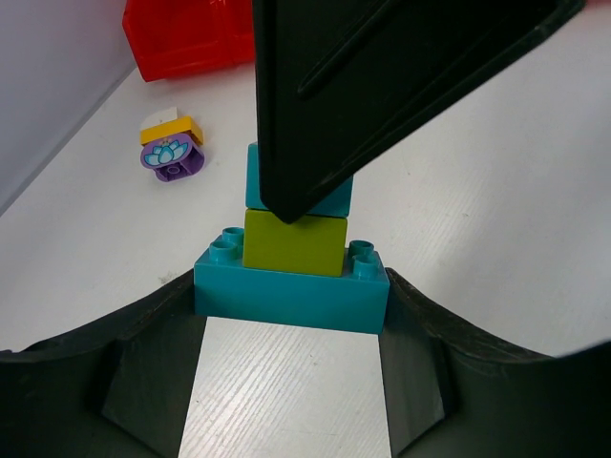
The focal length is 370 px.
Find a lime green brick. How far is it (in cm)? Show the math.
Pixel: (306, 245)
Endpoints: (244, 238), (344, 247)
Span in pixels = sqrt((344 - 244)^2 + (247 - 238)^2) = 100 px
True span ≈ 3.1 cm
Depth = focal length * true span / span in pixels = 370 * 3.1 / 100 = 11.5 cm
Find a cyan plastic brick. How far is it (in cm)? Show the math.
Pixel: (347, 302)
Endpoints: (194, 269), (387, 289)
Span in pixels = sqrt((387 - 194)^2 + (289 - 269)^2) = 194 px
True span ≈ 6.2 cm
Depth = focal length * true span / span in pixels = 370 * 6.2 / 194 = 11.8 cm
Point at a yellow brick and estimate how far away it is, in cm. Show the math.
Pixel: (183, 124)
Endpoints: (141, 131), (200, 130)
Span in pixels = sqrt((200 - 141)^2 + (131 - 130)^2) = 59 px
True span ≈ 6.7 cm
Depth = focal length * true span / span in pixels = 370 * 6.7 / 59 = 42.0 cm
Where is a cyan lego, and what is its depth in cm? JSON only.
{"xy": [336, 204], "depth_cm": 11.0}
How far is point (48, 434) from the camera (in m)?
0.060
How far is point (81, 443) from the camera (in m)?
0.069
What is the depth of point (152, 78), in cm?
46.4
